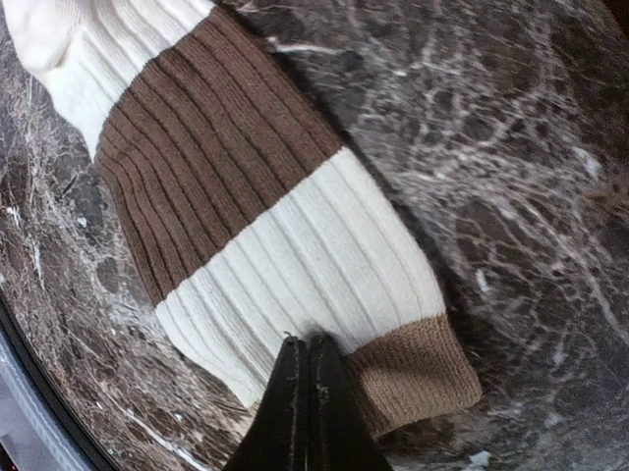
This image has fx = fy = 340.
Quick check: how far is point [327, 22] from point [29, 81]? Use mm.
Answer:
192
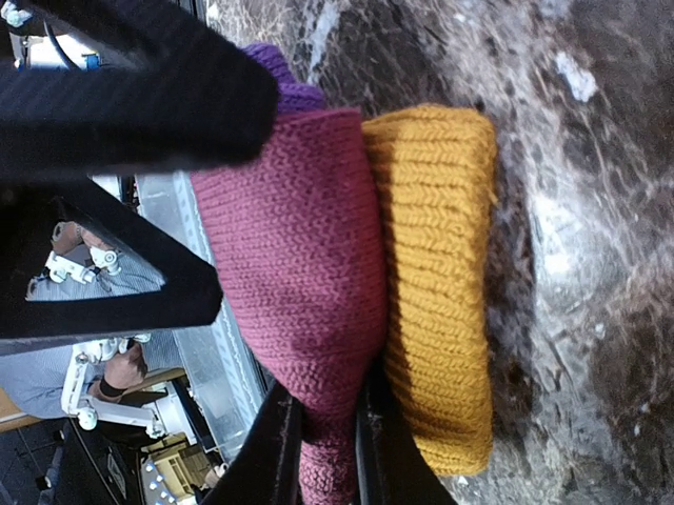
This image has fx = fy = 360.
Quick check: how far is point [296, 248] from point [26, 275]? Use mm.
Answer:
85
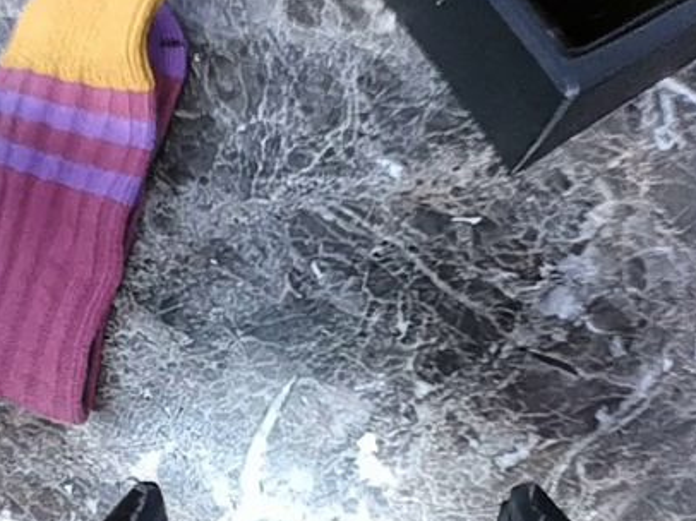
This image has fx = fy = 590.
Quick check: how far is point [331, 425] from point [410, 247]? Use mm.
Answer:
62
